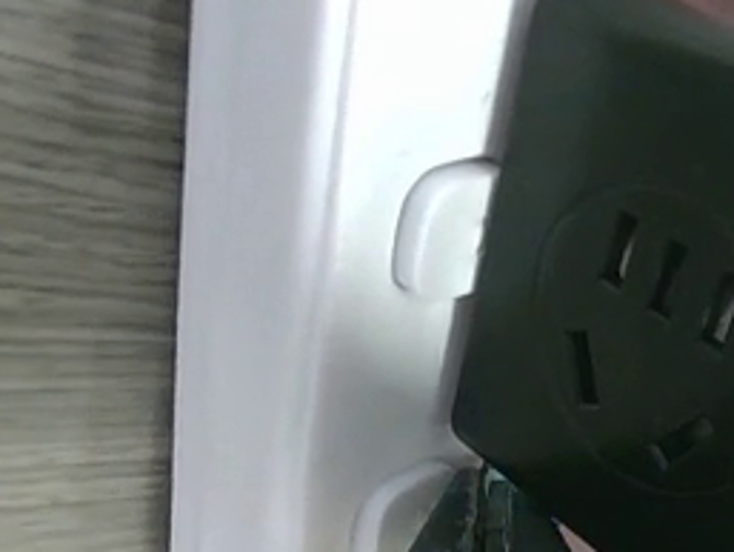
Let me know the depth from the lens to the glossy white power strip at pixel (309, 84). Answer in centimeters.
Depth: 10.9 cm.
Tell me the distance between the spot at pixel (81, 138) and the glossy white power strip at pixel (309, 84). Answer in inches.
The distance is about 1.3 in.
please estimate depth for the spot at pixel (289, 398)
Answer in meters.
0.125 m from the camera.
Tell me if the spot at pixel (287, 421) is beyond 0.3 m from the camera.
no
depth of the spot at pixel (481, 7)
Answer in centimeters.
Approximately 11.2 cm.
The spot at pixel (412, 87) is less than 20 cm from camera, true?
yes
